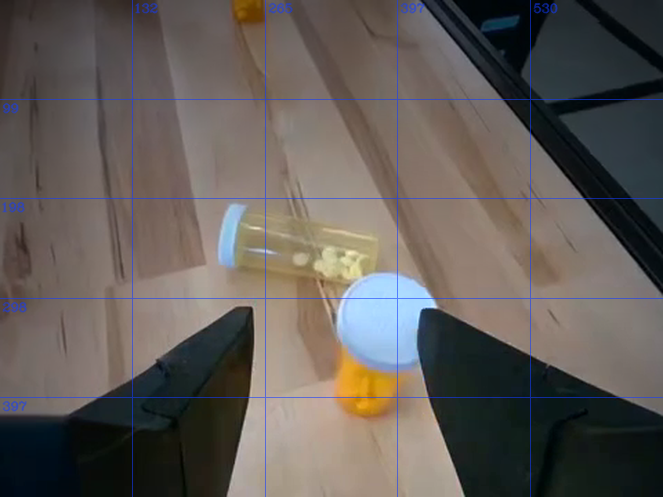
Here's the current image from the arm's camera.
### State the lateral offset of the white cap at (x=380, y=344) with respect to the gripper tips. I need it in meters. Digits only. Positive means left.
-0.009

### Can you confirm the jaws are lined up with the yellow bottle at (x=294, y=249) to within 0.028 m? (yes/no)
yes

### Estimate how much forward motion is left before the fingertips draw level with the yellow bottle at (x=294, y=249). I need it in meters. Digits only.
0.088

